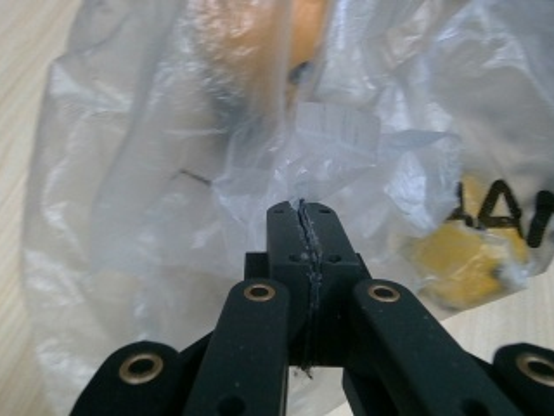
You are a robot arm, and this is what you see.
**Question:** For this image, determine the depth of the surface at column 264, row 316. Measure in millimetres. Answer in JSON.
**Answer:** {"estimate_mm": 64}

**Question:** Which of the surface at column 404, row 302 or the surface at column 61, row 25 is the shorter distance from the camera? Answer in JSON.
**Answer:** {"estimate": "surface at column 404, row 302"}

**Question:** How far does the surface at column 16, row 125 lie from the point of view of this shot (millimetres)? Answer in JSON.
**Answer:** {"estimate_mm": 267}

**Question:** Depth of the surface at column 28, row 136 from the viewer (millimetres)? Answer in JSON.
**Answer:** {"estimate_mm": 264}

**Question:** Can you tell how far the surface at column 537, row 335 is from the camera (millimetres)? Answer in JSON.
**Answer:** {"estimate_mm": 216}

**Question:** Along the viewing direction, how far away is the surface at column 265, row 325 (millimetres)? Answer in JSON.
**Answer:** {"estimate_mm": 62}

